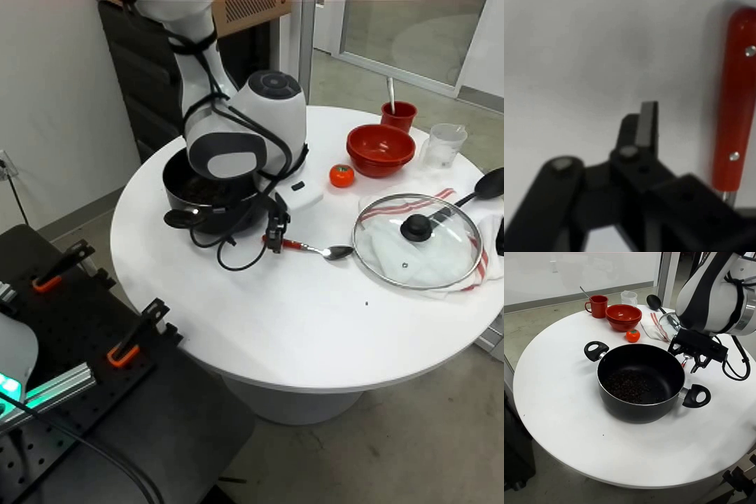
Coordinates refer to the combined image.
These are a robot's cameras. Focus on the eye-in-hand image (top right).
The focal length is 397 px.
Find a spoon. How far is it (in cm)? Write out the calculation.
Pixel: (740, 98)
Endpoints: (718, 103), (755, 108)
Size in pixels = √((755 - 718)² + (108 - 103)²) = 37 px
Real size ≈ 1.7 cm
Depth = focal length · real size / size in pixels = 397 · 1.7 / 37 = 18.2 cm
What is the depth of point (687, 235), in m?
0.084
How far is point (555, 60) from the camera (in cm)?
16.4
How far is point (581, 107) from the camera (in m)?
0.173
